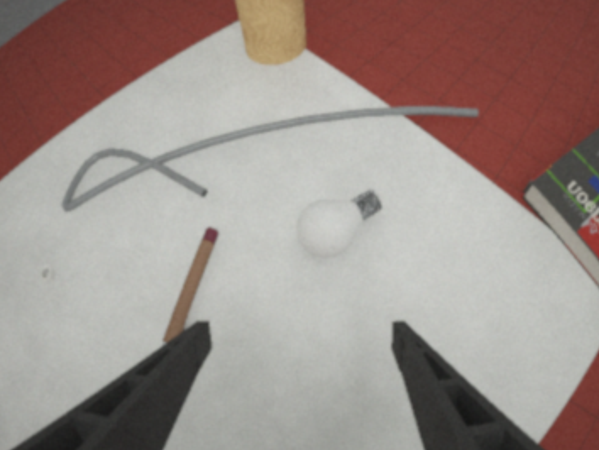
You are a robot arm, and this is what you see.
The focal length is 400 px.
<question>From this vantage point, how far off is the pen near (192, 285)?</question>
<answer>~20.3 cm</answer>
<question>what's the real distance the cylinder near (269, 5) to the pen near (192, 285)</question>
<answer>~18.3 cm</answer>
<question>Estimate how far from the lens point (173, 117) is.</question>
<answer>~26.9 cm</answer>
